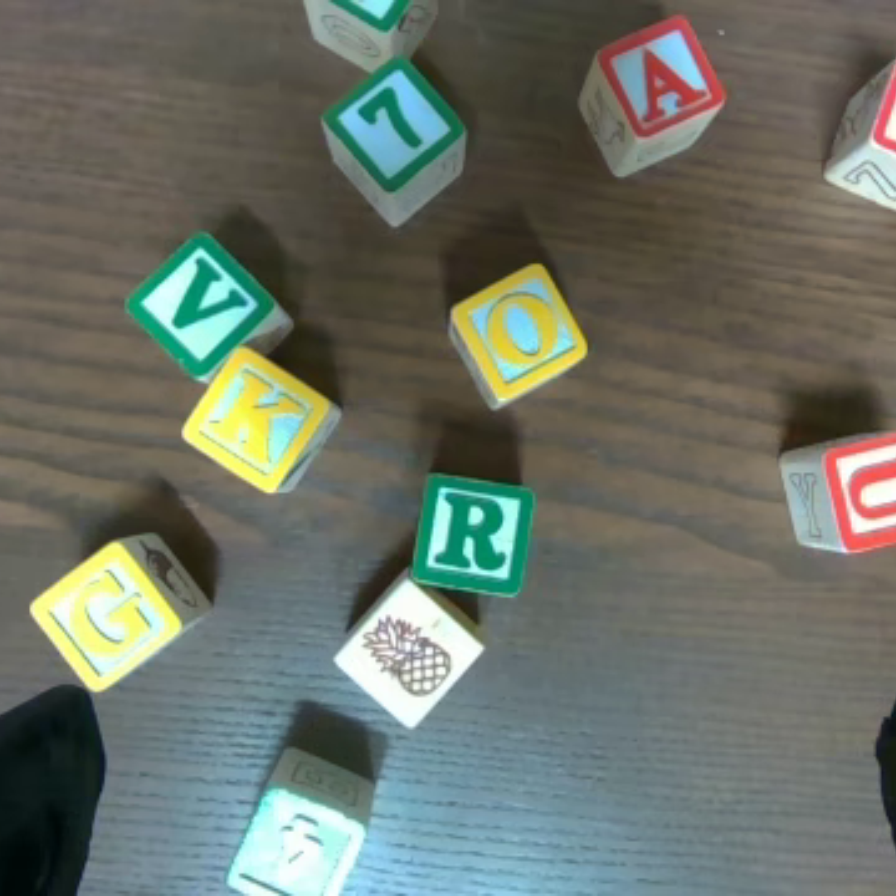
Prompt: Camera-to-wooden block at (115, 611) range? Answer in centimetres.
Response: Roughly 21.4 cm

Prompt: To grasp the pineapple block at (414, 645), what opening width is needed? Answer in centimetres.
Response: Roughly 3.0 cm

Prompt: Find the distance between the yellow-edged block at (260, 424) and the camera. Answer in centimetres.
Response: Roughly 21.8 cm

